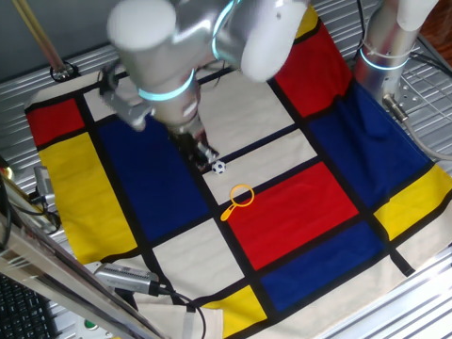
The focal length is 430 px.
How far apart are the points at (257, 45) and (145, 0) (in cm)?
15.7
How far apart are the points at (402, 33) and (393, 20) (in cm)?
4.2
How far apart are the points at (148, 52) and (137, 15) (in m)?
0.056
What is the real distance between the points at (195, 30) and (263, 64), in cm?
10.7
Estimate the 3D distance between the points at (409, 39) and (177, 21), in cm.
60.6
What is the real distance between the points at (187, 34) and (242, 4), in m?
0.088
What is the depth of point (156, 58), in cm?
61.6
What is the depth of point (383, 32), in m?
0.990
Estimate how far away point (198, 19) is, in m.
0.613
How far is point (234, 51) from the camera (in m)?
0.624
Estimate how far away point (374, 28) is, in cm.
100.8
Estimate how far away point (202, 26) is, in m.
0.621
